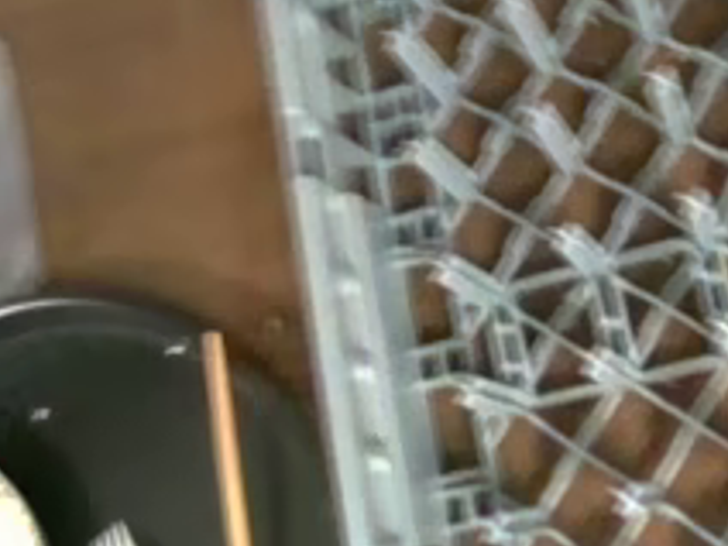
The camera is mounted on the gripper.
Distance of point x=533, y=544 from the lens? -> approx. 51.7 cm
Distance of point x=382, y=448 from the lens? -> approx. 48.7 cm
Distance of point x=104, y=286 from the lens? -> approx. 63.5 cm
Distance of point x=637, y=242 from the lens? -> approx. 52.0 cm
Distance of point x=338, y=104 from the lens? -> approx. 54.6 cm
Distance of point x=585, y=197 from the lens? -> approx. 53.3 cm
